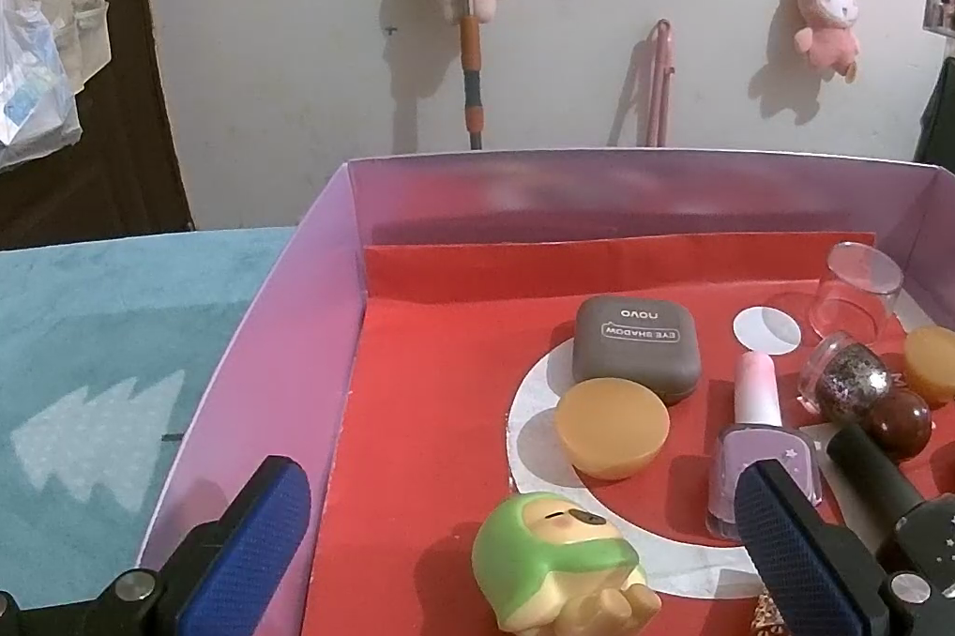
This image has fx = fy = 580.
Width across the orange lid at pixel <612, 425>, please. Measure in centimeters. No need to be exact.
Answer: 4
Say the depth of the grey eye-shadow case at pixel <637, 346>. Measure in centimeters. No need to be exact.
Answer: 21
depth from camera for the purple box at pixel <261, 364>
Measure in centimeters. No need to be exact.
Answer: 15
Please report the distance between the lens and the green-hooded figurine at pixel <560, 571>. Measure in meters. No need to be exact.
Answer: 0.12
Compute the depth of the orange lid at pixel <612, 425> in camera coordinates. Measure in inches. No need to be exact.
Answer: 7
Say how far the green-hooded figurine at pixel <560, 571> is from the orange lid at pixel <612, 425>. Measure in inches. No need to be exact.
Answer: 3
